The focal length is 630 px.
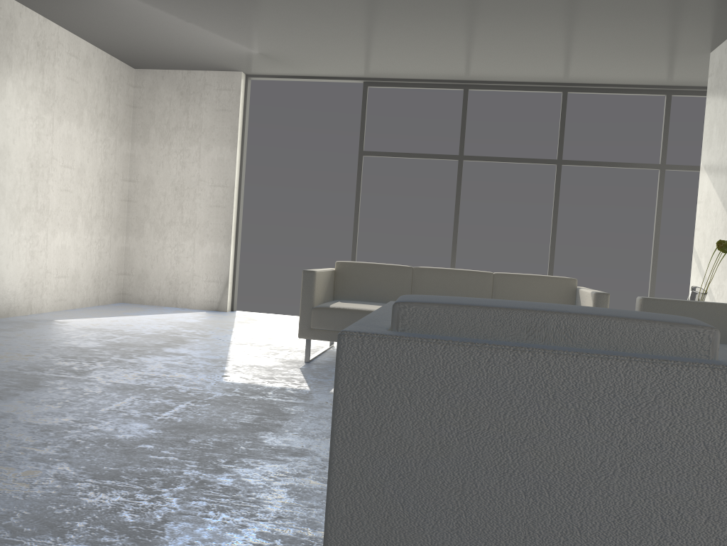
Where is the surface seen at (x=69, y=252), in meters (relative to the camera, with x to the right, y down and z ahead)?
(-2.72, -0.19, 5.84)

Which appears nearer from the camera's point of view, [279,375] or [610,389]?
[610,389]

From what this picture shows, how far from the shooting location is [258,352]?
14.1ft

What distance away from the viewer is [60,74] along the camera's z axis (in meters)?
5.52

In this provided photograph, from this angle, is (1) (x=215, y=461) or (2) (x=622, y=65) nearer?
(1) (x=215, y=461)

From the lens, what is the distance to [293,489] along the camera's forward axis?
6.29ft

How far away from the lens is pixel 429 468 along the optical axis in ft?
3.61

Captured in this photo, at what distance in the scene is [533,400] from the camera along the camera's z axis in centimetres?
107

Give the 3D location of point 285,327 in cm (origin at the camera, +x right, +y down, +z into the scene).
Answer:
(-71, 49, 570)

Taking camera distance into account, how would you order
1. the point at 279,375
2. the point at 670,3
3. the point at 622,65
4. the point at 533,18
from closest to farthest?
the point at 279,375
the point at 670,3
the point at 533,18
the point at 622,65

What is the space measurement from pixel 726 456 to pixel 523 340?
367mm

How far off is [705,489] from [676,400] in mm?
151

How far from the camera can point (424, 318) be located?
3.81ft

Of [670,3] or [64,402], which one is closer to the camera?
[64,402]

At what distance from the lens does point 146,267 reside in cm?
673

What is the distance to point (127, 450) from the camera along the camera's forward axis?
216 cm

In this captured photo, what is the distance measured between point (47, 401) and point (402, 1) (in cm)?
341

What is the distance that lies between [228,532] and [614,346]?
1.07 meters

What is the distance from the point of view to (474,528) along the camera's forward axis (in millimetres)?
1090

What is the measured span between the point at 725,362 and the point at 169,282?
6.24 metres

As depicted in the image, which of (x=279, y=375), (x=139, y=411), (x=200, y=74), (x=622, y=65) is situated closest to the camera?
(x=139, y=411)

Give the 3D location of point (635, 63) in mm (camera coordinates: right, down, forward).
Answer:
(2332, -1791, 5392)

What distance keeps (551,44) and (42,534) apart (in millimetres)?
4889
